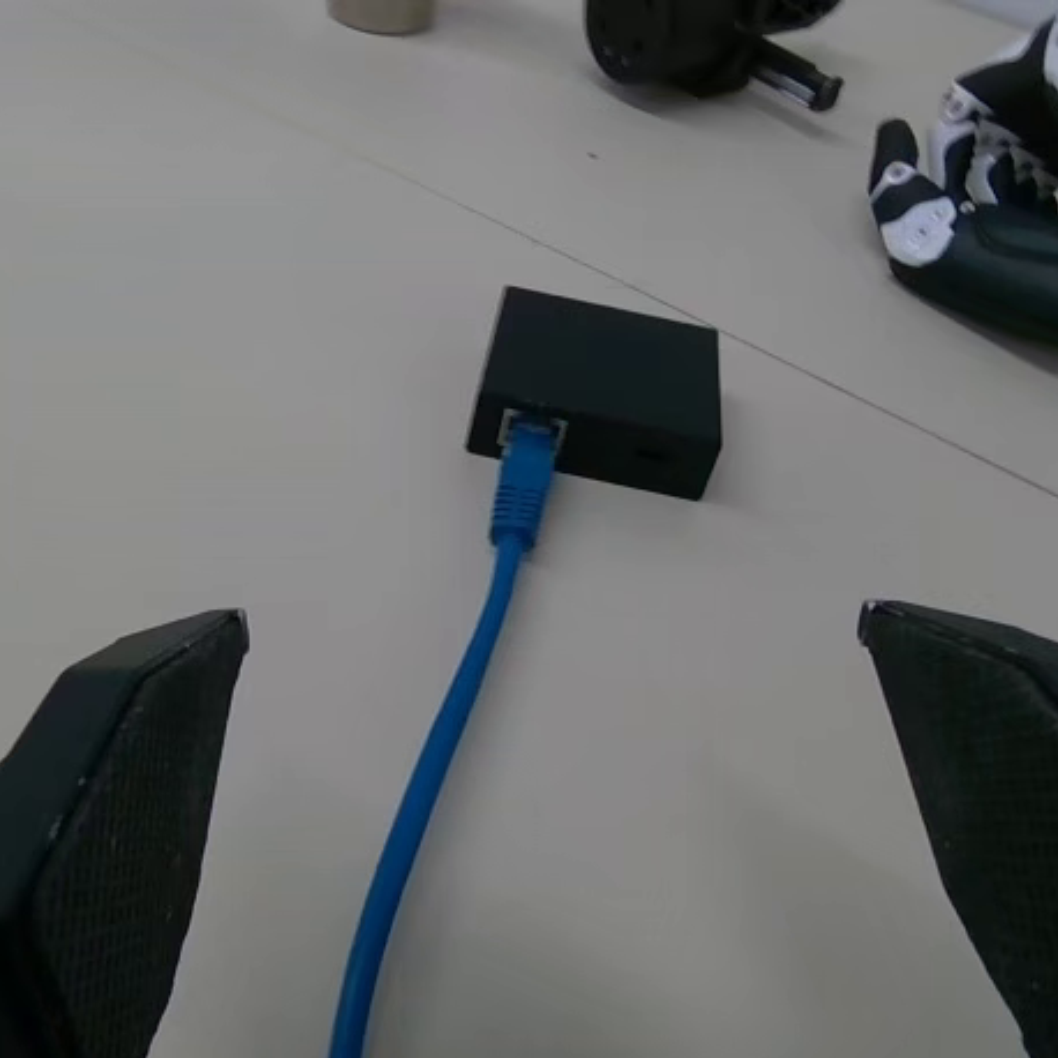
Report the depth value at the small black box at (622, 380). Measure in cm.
21.3

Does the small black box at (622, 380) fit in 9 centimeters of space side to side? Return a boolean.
true

